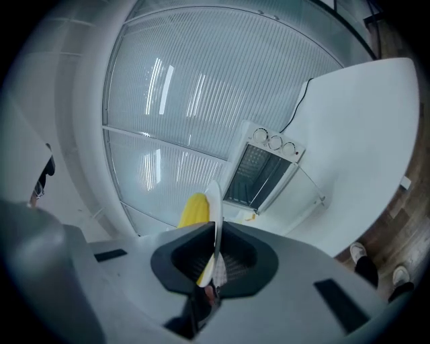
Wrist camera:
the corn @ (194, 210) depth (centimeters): 13.6
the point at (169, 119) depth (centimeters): 62.0
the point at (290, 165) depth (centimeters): 37.9
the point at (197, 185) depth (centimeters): 84.1
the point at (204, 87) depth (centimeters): 50.4
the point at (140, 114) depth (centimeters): 61.3
